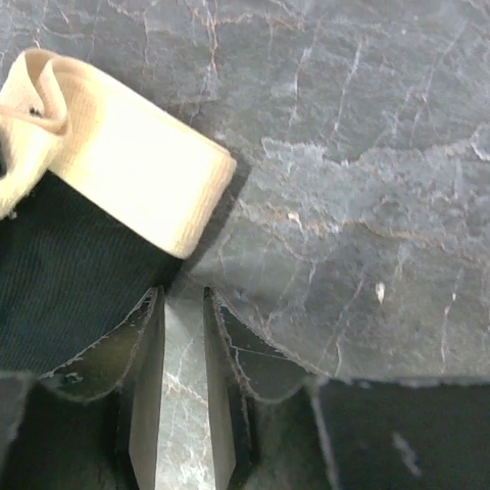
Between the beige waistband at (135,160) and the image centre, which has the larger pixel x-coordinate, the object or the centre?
The centre.
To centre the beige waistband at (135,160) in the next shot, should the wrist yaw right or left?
Left.
